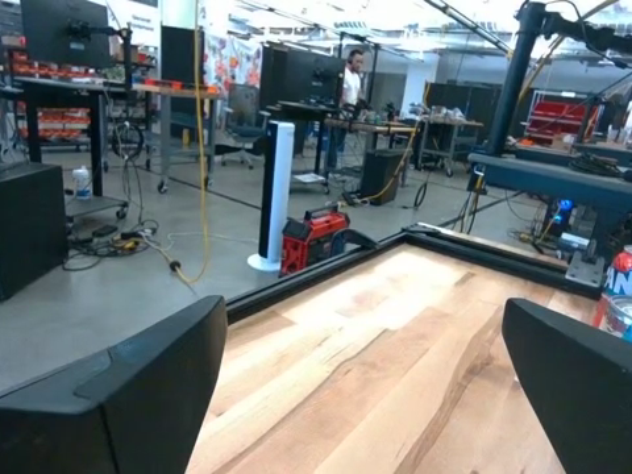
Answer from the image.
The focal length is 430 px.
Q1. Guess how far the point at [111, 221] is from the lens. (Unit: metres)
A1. The estimated depth of the point at [111, 221] from the camera is 3.03 metres.

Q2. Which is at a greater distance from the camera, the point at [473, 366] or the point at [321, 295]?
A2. Ranking the point at [473, 366] and the point at [321, 295] by depth, the farther comes out as the point at [321, 295].

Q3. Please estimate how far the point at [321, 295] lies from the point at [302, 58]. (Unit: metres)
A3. The segment joining the point at [321, 295] and the point at [302, 58] has a length of 3.25 metres.

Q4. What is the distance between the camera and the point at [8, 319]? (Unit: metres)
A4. Along the camera's viewing axis, the point at [8, 319] is 1.84 metres out.

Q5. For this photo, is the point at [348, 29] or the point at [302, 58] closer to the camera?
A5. Of the point at [348, 29] and the point at [302, 58], nearest the camera position is the point at [302, 58].

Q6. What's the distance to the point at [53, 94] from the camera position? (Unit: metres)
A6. Seen from the camera, the point at [53, 94] lies at a depth of 2.75 metres.

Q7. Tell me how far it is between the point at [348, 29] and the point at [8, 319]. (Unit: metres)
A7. The point at [348, 29] and the point at [8, 319] sit about 4.74 metres from each other.

